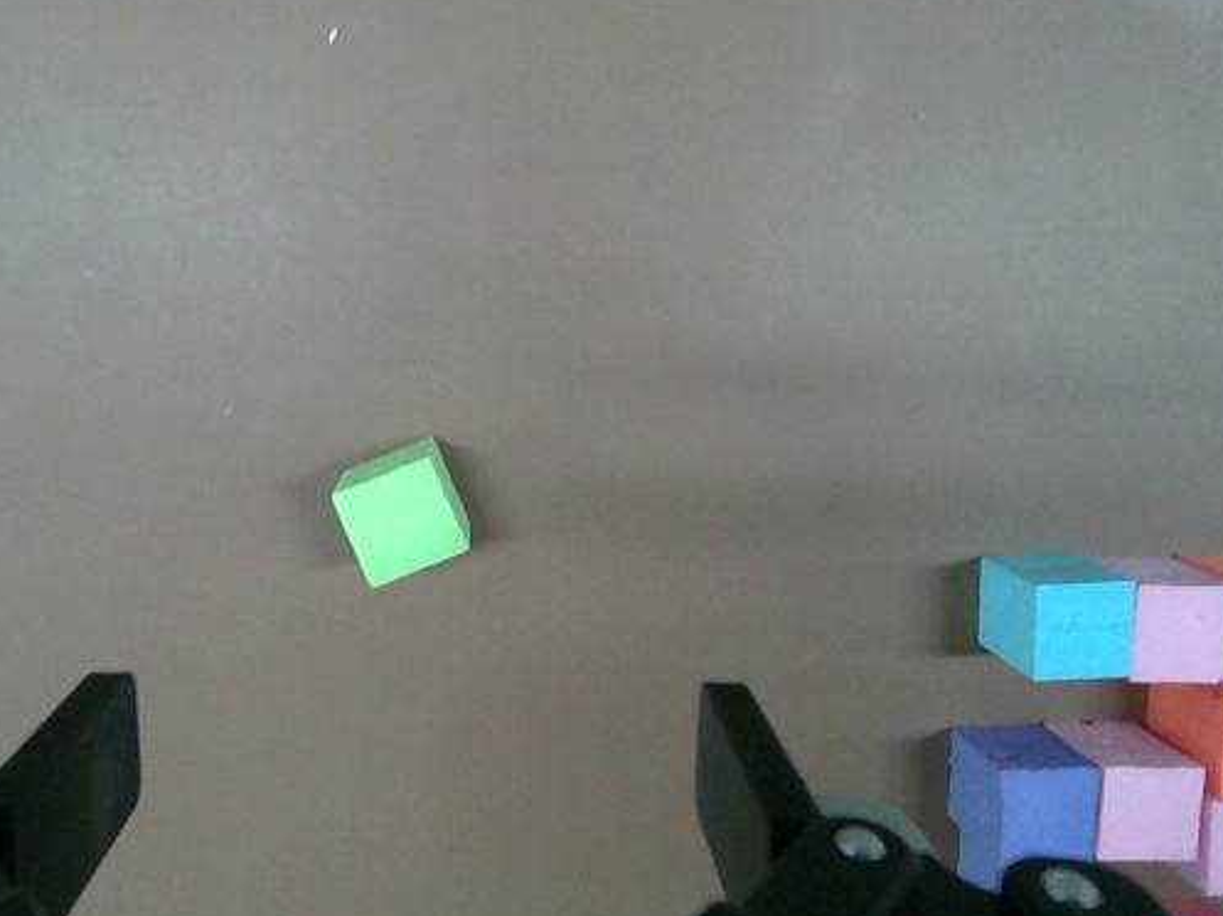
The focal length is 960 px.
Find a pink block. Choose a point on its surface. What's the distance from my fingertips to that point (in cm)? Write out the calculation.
Where the fingertips would meet: pixel (420, 730), depth ≈ 16.4 cm
Pink block: pixel (1152, 789), depth ≈ 56.9 cm
Ahead = object depth − fingertip depth = 56.9 − 16.4 = 40.5 cm
Right of the fingertips ≈ 41.5 cm
Down from the fingertips ≈ 19.0 cm
Distance = √(ahead² + right² + down²) = √(40.5² + 41.5² + 19.0²) = 61.0 cm
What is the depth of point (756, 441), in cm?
60.1
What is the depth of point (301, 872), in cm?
62.2
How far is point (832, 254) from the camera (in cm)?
59.1
